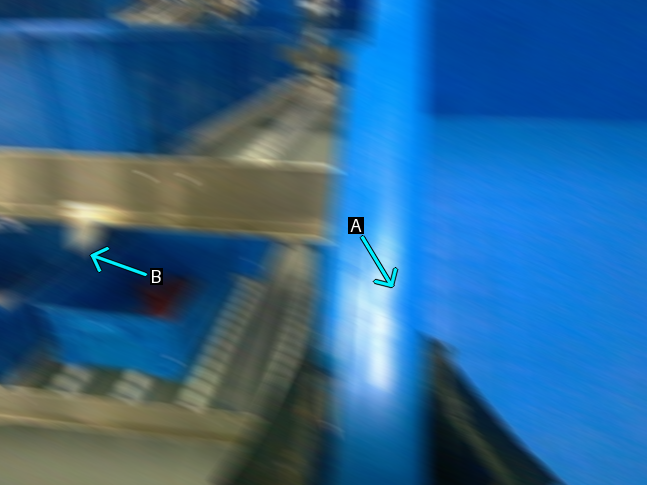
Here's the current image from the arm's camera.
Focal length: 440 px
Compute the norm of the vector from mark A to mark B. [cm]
Roughly 127.0 centimeters in a straight line.

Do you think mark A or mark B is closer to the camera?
Mark A is in front.

